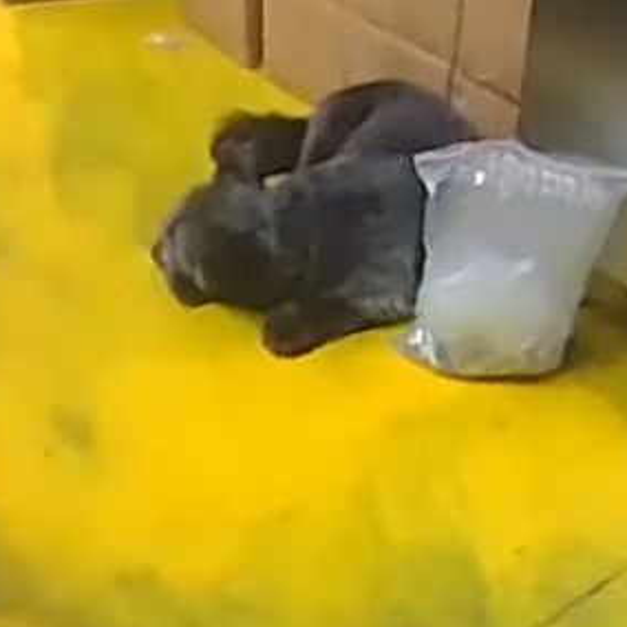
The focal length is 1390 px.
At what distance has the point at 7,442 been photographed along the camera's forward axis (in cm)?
133.8

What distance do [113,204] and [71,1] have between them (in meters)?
0.501

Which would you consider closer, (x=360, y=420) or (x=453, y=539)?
(x=453, y=539)

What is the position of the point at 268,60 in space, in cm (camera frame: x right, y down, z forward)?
(-6.1, -34.3, 190.8)

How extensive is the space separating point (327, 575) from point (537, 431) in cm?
25.6

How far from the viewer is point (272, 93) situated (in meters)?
1.848

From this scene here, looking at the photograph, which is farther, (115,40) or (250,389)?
(115,40)

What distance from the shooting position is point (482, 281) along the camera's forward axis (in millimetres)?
1339

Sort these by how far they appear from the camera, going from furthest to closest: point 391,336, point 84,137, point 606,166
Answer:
point 84,137
point 391,336
point 606,166

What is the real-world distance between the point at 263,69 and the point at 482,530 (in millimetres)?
896

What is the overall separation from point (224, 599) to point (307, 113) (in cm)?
74.7

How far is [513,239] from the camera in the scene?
4.276 feet

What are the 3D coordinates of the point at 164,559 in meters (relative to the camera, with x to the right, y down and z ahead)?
(-0.128, 0.213, 1.202)

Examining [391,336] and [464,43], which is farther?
[464,43]

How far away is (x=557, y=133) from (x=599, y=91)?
0.209 feet

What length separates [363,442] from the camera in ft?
4.334

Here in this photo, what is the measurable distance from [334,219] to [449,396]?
0.228 metres

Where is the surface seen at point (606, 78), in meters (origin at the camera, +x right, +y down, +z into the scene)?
(0.279, -0.224, 1.322)

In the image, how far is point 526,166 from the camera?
1307 mm

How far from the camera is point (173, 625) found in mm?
1139

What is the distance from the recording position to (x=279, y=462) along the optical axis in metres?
1.314

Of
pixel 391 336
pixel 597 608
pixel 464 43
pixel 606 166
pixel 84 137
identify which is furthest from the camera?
pixel 84 137

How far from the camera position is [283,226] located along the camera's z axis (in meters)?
1.448
